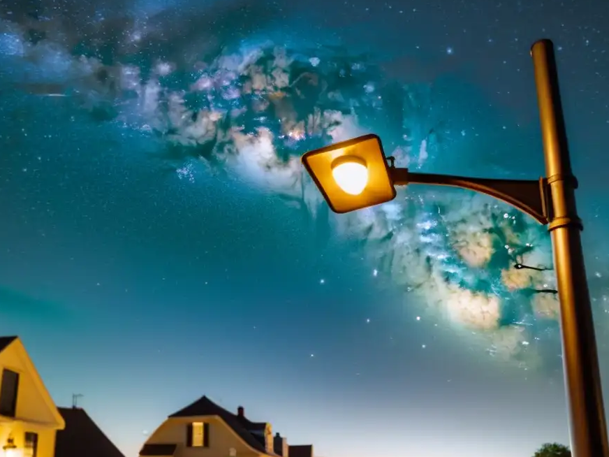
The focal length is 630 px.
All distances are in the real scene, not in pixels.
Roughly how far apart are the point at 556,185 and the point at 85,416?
130 ft

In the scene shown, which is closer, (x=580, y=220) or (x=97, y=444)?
(x=580, y=220)

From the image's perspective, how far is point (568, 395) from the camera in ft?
8.95

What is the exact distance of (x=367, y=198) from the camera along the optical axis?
3823 mm

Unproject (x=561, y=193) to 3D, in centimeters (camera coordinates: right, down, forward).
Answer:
(126, -17, 311)

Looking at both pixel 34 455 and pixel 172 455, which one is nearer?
pixel 34 455

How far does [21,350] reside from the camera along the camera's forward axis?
28114 mm

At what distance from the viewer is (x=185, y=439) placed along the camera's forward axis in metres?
42.1

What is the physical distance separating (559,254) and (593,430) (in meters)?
0.80

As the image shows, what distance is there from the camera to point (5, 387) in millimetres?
26799

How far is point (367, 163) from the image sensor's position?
3594 millimetres

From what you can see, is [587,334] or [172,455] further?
[172,455]

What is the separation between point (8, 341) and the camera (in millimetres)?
27272

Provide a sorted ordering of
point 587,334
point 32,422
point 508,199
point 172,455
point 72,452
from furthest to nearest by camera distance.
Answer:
point 172,455 → point 72,452 → point 32,422 → point 508,199 → point 587,334

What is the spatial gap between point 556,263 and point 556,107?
842 mm

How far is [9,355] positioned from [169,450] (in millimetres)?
16948

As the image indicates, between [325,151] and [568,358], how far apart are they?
64.4 inches

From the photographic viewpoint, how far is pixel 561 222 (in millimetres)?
3044

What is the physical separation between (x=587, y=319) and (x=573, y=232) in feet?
1.49

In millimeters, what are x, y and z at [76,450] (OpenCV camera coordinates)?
(-12439, 12083, 34564)

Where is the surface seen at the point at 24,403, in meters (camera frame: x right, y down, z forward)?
(-12.28, 7.65, 27.68)

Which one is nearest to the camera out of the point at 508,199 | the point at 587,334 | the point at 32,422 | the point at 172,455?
the point at 587,334

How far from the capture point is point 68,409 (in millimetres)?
38711
